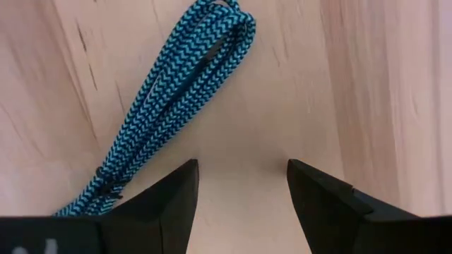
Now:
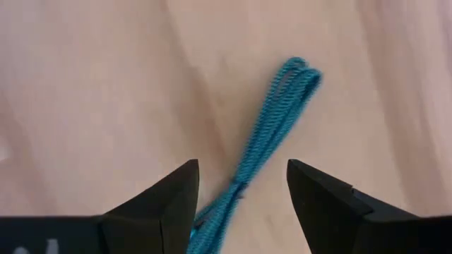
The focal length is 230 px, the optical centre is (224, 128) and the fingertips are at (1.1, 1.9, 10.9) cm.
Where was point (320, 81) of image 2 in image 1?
[249, 34]
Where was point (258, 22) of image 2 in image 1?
out of view
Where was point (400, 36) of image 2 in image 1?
out of view
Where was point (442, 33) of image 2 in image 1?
out of view
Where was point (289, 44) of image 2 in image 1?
out of view
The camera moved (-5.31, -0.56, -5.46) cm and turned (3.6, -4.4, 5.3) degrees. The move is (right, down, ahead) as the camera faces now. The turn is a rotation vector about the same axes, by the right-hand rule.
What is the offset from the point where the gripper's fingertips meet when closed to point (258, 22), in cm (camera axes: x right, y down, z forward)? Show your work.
In image 1: out of view, so can't triangulate
Depth by eye: about 14.7 cm
Right of the camera = (x - centre x) * depth / focal length = (258 - 224) * 14.7 / 230 = 2.2 cm
Down from the camera = (y - centre y) * depth / focal length = (22 - 128) * 14.7 / 230 = -6.8 cm
From the fingertips = (right, down, depth) - fingertips = (2.2, -6.8, 14.7) - (1.1, 1.9, 10.9) = (1.1, -8.7, 3.8) cm
Would the fingertips close on that exact spot? no
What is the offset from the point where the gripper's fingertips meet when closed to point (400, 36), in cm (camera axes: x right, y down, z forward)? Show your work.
In image 1: out of view, so can't triangulate
Depth by eye: about 15.1 cm
Right of the camera: about 11.8 cm
Down from the camera: about -6.1 cm
From the fingertips = (right, down, depth) - fingertips = (11.8, -6.1, 15.1) - (1.1, 1.9, 10.9) = (10.7, -8.0, 4.2) cm
Would the fingertips close on that exact spot? no
